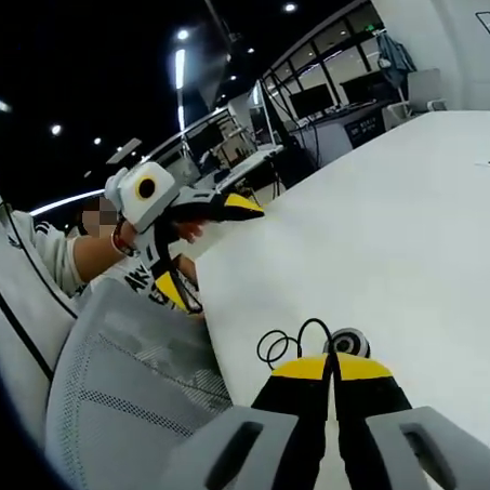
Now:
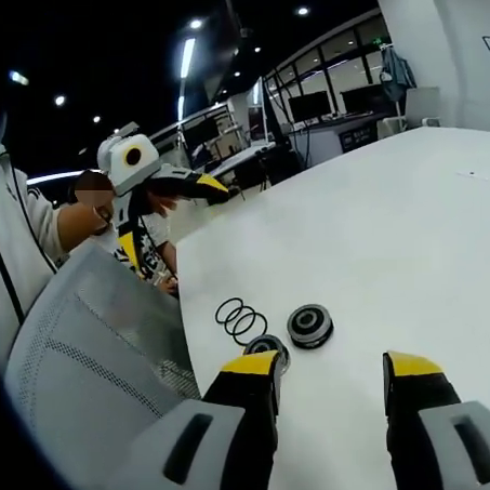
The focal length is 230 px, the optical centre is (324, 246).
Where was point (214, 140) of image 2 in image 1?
[220, 145]
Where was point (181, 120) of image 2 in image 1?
[183, 130]
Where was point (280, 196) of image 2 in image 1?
[295, 202]
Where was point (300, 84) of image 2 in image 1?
[298, 80]
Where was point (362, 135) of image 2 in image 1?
[369, 125]
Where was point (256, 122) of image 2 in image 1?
[260, 125]
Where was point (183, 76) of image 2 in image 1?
[179, 86]
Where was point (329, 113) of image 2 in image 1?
[332, 105]
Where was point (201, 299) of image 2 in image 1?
[233, 321]
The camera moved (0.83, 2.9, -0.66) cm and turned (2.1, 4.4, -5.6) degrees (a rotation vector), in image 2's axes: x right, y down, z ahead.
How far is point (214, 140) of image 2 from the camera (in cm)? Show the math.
Match in image 1: (220, 145)
Lens distortion: too large to triangulate
Depth by eye ≈ 310.4 cm
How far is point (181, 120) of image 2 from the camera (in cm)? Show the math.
Match in image 1: (183, 130)
Lens distortion: too large to triangulate
Depth by eye ≈ 384.9 cm
